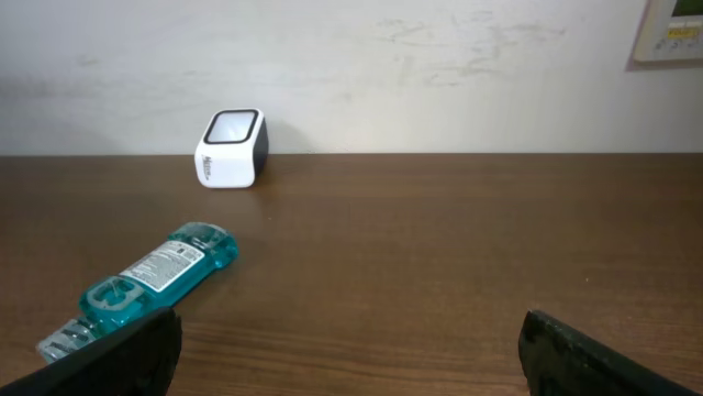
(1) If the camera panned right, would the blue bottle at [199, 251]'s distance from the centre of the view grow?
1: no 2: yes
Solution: 2: yes
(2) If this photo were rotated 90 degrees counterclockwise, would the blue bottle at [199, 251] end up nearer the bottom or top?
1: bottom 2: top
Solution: 1: bottom
